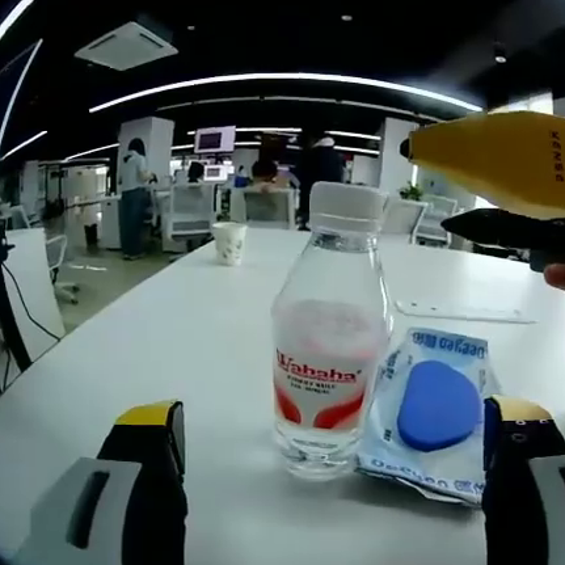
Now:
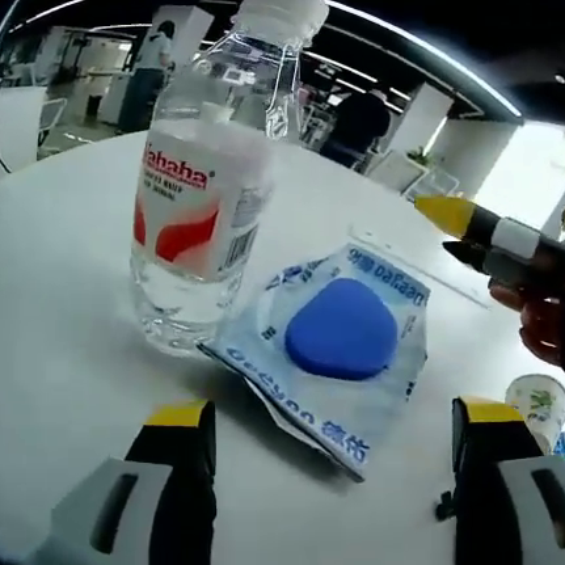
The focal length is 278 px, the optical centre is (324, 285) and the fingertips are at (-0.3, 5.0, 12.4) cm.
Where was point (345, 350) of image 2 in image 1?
[445, 422]
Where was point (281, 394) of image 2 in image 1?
[419, 476]
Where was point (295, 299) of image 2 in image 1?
[392, 397]
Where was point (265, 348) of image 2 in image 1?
[391, 447]
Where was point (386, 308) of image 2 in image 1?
[459, 373]
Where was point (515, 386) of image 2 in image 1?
out of view
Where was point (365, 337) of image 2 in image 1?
[454, 404]
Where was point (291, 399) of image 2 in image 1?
[426, 476]
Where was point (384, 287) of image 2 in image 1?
[451, 355]
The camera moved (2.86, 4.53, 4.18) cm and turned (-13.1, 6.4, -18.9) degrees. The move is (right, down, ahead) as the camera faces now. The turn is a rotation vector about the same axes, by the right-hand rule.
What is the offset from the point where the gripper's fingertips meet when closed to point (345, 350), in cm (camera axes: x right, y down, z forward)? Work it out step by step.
Match in image 1: (445, 422)
Lens distortion: too large to triangulate
Depth ≈ 18.0 cm
Right of the camera = (x − centre x) × depth / focal length = (345 − 324) × 18.0 / 278 = 1.4 cm
Down from the camera = (y − centre y) × depth / focal length = (350 − 285) × 18.0 / 278 = 4.2 cm
From the fingertips = (right, down, depth) − fingertips = (1.4, 4.2, 18.0) − (-0.3, 5.0, 12.4) = (1.7, -0.8, 5.6) cm
Would the fingertips close on that exact spot? no
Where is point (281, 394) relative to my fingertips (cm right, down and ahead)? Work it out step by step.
Match in image 1: (419, 476)
Lens distortion: too large to triangulate
Depth ≈ 12.9 cm
Right of the camera ≈ -2.2 cm
Down from the camera ≈ 5.4 cm
From the fingertips = (right, down, depth) − fingertips = (-2.2, 5.4, 12.9) − (-0.3, 5.0, 12.4) = (-1.9, 0.4, 0.5) cm
Would the fingertips close on that exact spot? yes
